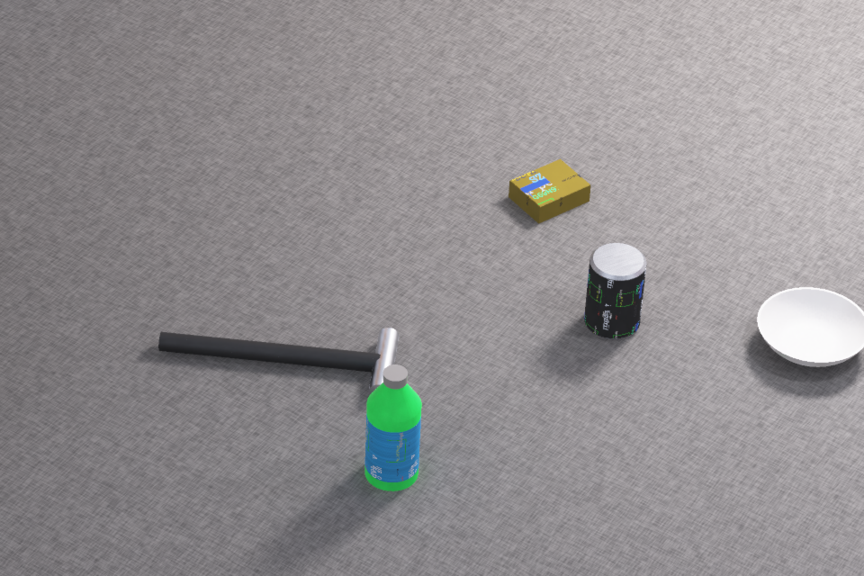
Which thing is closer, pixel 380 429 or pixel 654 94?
pixel 380 429

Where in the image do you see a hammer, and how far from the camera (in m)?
(290, 352), 3.790 m

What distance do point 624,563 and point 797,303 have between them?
1.736 ft

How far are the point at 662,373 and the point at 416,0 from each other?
877 millimetres

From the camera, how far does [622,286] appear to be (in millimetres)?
3801

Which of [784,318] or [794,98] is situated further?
[794,98]

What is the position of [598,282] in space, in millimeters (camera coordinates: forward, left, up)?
(3809, -216, 8)

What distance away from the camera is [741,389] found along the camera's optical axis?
3.803 meters

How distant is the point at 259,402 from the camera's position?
3.750 meters

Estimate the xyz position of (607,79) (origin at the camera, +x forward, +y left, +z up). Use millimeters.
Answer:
(4296, -257, 304)

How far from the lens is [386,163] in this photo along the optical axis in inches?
162.56

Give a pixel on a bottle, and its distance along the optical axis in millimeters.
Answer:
(392, 432), 3573 millimeters

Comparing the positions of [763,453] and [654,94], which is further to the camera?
[654,94]

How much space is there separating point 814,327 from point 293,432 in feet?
2.347

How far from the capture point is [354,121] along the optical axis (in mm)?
4199

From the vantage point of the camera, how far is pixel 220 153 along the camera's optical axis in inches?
162.68

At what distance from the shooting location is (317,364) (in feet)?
12.443

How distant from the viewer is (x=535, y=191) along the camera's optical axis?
4.045 metres

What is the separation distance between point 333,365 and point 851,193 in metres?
0.819
